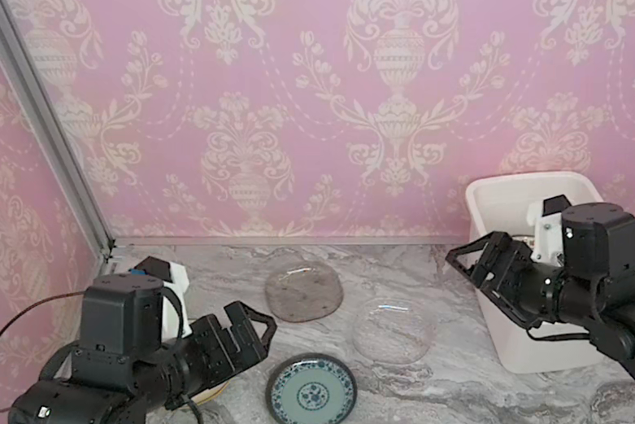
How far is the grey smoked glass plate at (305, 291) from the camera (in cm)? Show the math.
Edges: (265, 291), (345, 291)
Real span ≈ 15.4 cm
Span in pixels = 345 - 265 = 80 px
Focal length ≈ 600 px
Distance = focal length * real span / span in pixels = 600 * 15.4 / 80 = 115.5 cm
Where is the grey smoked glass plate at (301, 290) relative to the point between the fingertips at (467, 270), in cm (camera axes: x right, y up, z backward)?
-24.9, -2.1, -39.4
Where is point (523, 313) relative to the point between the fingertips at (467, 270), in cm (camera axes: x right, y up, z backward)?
5.1, -5.3, 7.3
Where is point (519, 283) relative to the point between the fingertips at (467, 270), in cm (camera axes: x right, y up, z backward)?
4.1, -1.9, 9.8
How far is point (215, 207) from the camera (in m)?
1.208
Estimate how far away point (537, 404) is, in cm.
100.1
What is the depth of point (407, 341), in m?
1.080
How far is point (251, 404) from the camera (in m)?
1.001
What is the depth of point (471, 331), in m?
1.101
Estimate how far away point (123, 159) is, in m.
1.121
